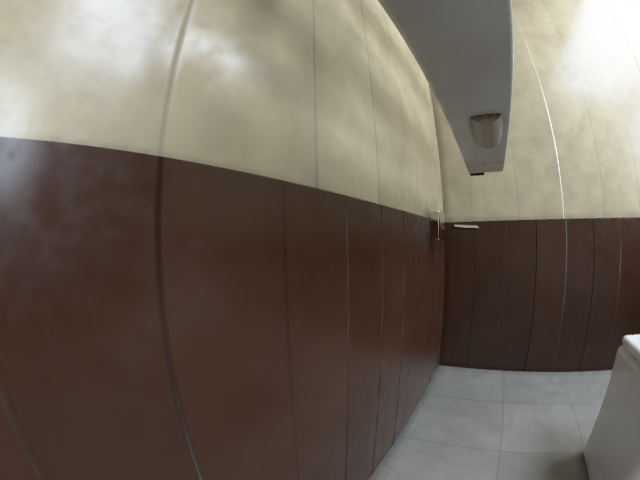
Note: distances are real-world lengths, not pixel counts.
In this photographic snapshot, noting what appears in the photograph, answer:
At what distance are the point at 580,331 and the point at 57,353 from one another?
82.29 inches

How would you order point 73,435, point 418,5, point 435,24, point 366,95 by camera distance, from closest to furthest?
point 73,435 < point 418,5 < point 435,24 < point 366,95

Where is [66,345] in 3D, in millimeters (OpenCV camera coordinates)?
(-232, 97, 170)

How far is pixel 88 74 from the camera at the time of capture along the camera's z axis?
0.594 ft

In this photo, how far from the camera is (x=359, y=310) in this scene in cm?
64.0

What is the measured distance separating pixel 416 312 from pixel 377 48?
1.03 meters

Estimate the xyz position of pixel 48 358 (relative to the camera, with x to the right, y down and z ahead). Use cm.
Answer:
(-24.4, 10.7, 15.1)

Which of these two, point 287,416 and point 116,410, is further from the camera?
point 287,416

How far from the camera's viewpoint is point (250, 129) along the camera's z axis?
1.239ft

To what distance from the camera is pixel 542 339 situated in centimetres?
125.8

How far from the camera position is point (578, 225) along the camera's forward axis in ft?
3.76

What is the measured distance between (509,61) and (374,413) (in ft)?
3.17

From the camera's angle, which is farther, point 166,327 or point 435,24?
point 435,24

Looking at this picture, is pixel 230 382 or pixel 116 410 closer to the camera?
pixel 116 410

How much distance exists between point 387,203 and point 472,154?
0.51m

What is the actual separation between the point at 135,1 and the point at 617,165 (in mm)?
2167

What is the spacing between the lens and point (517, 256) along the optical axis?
137.8 cm

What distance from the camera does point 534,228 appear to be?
4.313ft

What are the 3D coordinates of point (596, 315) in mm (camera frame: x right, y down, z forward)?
(1651, 451, 1052)

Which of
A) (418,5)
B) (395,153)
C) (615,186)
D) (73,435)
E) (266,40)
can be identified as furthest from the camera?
(615,186)

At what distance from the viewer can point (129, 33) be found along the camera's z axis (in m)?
0.21

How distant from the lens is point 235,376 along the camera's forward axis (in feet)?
1.11

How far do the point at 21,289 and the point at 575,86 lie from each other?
234.1 cm
